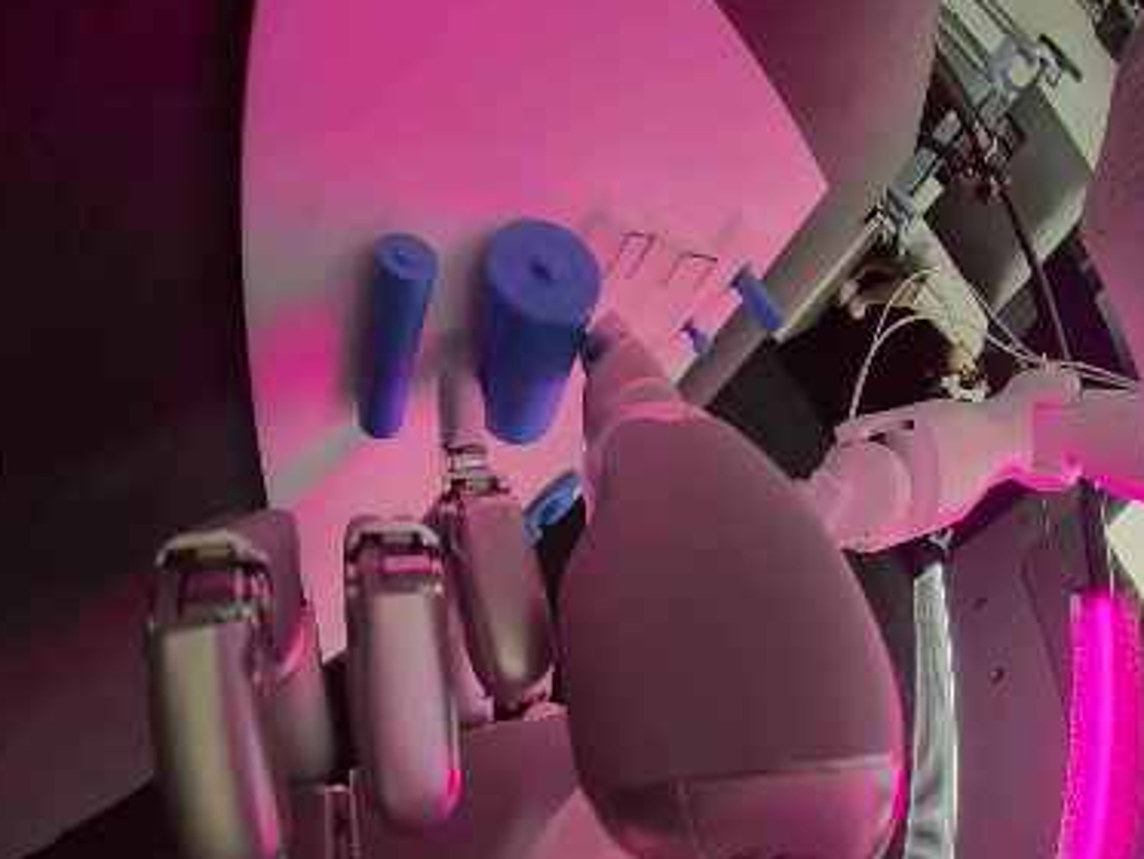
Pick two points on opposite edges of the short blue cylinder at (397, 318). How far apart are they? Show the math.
Real span: about 4.7 cm
Opposite edges: (380, 437), (409, 237)
Span in the image = sqrt((409 - 380)^2 + (437 - 237)^2) = 202 px
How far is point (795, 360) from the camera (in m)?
2.168
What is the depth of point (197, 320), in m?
0.066
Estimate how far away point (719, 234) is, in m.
0.197
